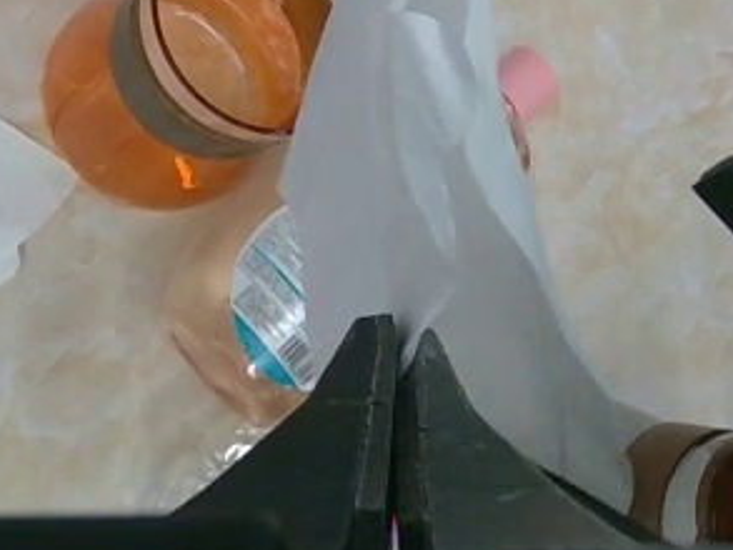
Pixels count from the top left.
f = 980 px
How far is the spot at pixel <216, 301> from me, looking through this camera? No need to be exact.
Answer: The distance from the camera to the spot at pixel <216, 301> is 356 mm.
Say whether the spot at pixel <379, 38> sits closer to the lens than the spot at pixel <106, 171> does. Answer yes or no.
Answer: Yes
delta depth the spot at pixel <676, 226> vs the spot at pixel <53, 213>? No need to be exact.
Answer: The additional distance from the camera to the spot at pixel <676, 226>, beyond the spot at pixel <53, 213>, is 145 mm.
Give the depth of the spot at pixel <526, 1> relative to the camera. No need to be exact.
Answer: The camera sees the spot at pixel <526, 1> at a depth of 481 mm.
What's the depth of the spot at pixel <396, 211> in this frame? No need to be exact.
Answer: Relative to the camera, the spot at pixel <396, 211> sits at a depth of 132 mm.
